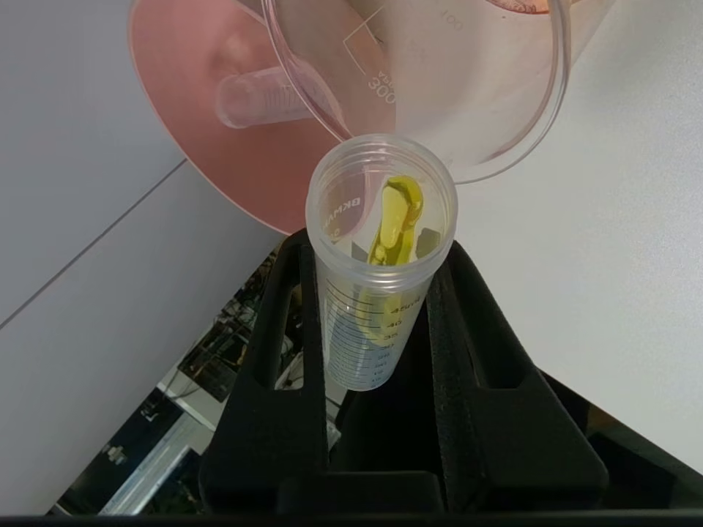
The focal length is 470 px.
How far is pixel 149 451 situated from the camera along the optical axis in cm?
269.1

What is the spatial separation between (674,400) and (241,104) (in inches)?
13.63

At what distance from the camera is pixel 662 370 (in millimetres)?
315

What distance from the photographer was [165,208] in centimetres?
45.8

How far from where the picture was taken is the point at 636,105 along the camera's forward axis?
7.84 inches

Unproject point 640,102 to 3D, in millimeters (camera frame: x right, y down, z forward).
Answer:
(119, -66, 197)

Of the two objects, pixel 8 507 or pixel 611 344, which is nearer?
pixel 611 344

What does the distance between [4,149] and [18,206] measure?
46mm

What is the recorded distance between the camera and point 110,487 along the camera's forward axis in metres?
2.671

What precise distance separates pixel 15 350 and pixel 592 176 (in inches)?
17.17

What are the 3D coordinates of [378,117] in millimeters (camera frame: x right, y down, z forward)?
(13, -69, 222)

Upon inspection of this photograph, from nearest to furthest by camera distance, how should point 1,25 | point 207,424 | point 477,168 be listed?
point 477,168, point 1,25, point 207,424

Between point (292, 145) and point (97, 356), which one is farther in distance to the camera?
point (97, 356)

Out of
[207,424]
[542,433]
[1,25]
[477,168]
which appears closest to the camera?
[542,433]

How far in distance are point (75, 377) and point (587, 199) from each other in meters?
0.495

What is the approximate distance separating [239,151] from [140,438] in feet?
9.468

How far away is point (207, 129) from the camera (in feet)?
0.959

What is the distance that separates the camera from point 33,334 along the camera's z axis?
386 mm

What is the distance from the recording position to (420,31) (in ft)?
0.765

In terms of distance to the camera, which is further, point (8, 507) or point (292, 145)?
point (8, 507)

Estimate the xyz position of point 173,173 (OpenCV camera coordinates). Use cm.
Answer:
(-17.0, -8.5, 44.2)

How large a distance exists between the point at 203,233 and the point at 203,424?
2394mm

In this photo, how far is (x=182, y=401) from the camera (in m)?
2.573
